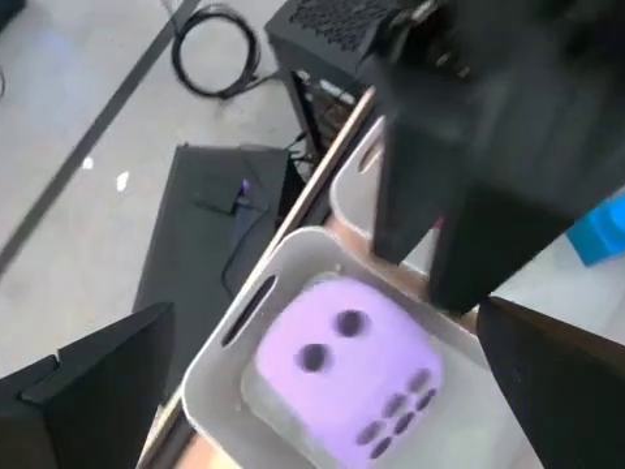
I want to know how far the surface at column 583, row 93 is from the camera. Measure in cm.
9.0 centimeters.
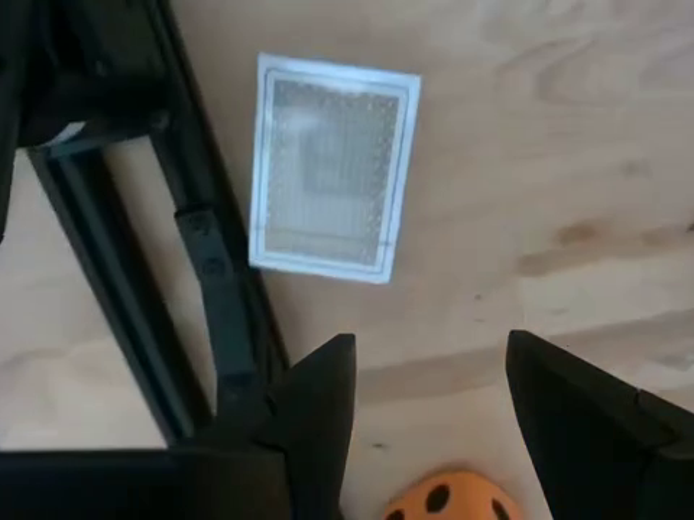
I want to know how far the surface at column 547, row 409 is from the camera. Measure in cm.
8.0 centimeters.
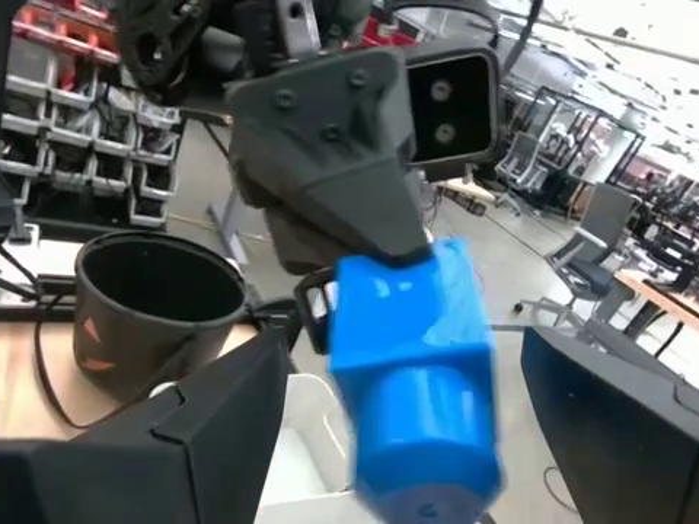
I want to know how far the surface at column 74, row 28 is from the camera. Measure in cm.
178.2 centimeters.
